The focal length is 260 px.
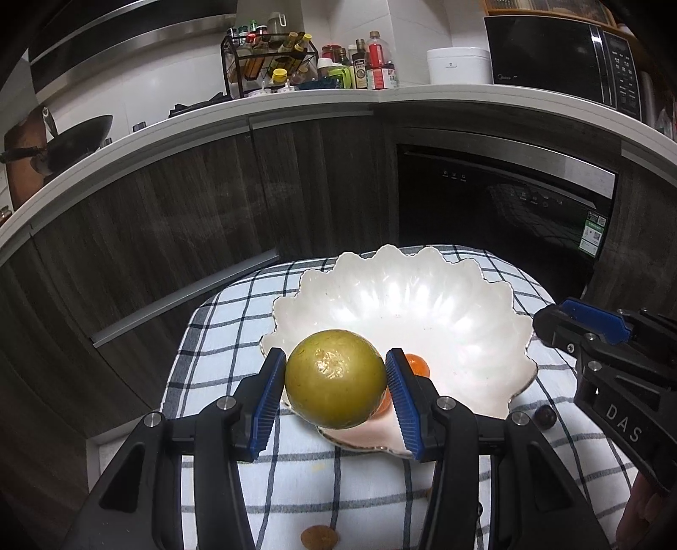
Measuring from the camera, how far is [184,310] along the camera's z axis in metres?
0.583

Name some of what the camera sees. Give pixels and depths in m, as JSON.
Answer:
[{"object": "yellow-green citrus", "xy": [335, 378], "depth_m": 0.097}]

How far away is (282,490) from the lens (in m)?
0.179

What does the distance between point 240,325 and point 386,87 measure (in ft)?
2.632

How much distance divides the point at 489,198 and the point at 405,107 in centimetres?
33.5

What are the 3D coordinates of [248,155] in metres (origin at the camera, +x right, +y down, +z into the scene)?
(-0.197, -0.299, 0.513)

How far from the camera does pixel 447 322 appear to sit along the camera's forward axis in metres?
0.318

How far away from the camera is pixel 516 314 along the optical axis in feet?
0.785

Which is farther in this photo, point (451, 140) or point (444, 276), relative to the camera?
point (451, 140)

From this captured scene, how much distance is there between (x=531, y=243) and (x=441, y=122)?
0.358 meters

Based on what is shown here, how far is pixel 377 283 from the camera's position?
364mm

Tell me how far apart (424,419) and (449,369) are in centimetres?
22.1

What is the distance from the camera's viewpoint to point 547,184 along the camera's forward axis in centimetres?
36.4

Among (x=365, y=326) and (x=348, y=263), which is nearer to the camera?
(x=365, y=326)

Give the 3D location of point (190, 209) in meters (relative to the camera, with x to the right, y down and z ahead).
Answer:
(-0.322, -0.175, 0.496)

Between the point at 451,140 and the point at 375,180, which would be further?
the point at 375,180

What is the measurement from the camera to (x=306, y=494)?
0.176 metres

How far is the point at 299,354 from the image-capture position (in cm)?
10.6
